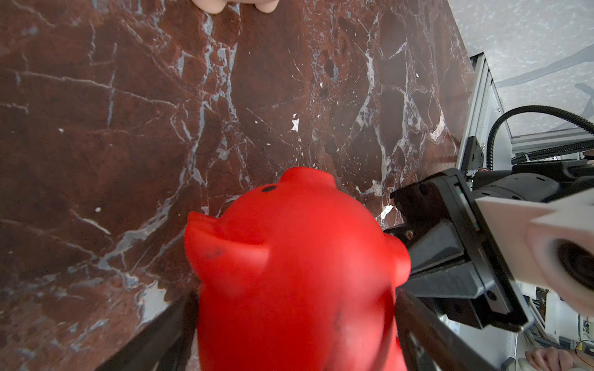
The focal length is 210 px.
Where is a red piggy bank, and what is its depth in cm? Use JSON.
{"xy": [300, 267], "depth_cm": 7.4}
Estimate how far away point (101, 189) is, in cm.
11.4
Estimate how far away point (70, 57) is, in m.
0.108
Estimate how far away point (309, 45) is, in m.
0.198
